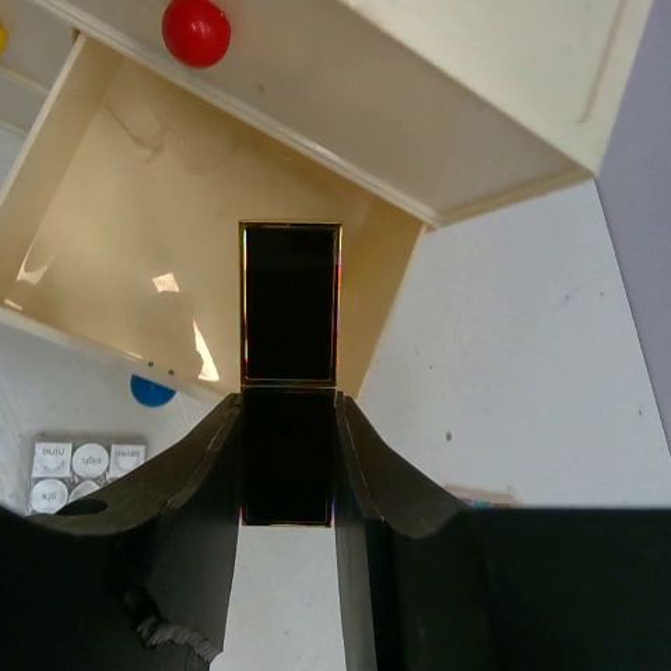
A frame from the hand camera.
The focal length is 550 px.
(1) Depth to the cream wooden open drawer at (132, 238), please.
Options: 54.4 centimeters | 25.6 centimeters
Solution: 25.6 centimeters
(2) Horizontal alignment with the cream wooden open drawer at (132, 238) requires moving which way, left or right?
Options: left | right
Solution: left
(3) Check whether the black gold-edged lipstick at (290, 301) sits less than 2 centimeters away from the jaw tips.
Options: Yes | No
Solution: No
